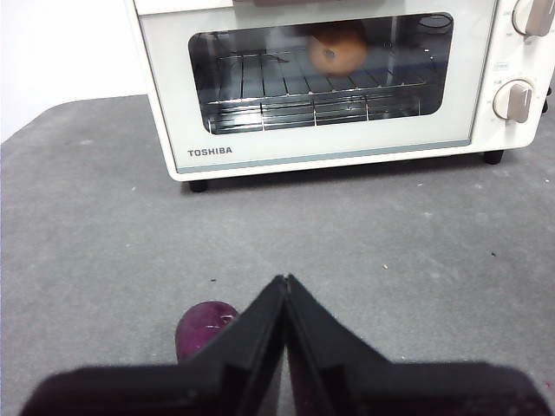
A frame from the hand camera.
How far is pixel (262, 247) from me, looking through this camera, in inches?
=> 13.2 in.
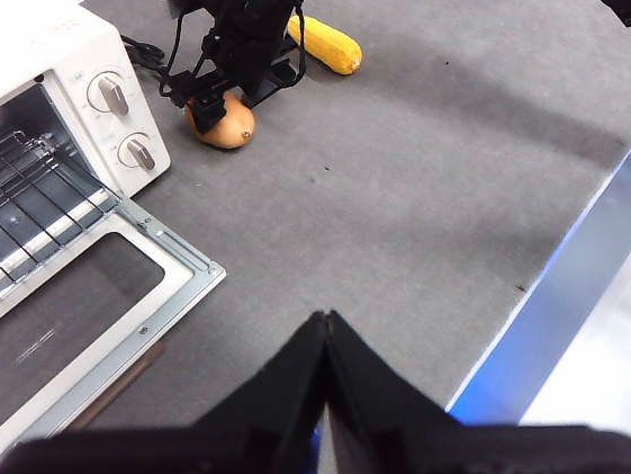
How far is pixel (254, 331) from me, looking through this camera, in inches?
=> 19.2 in.
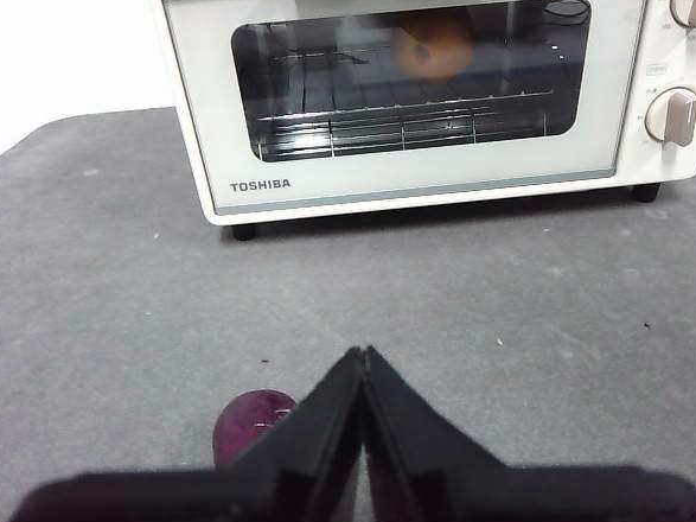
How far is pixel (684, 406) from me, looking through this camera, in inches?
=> 10.1 in.
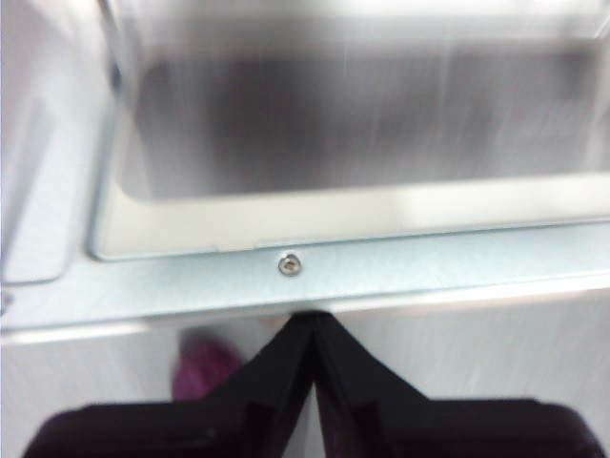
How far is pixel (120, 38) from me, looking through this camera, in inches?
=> 8.3 in.
